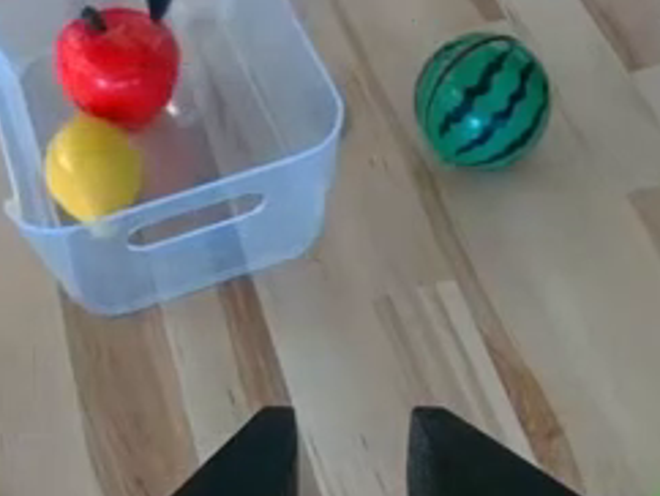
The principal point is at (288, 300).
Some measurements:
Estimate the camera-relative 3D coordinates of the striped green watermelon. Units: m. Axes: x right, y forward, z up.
[0.088, 0.395, 0.092]
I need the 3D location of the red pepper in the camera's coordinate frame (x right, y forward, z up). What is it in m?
[-0.080, 0.406, 0.118]
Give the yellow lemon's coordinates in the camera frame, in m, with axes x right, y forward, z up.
[-0.086, 0.388, 0.063]
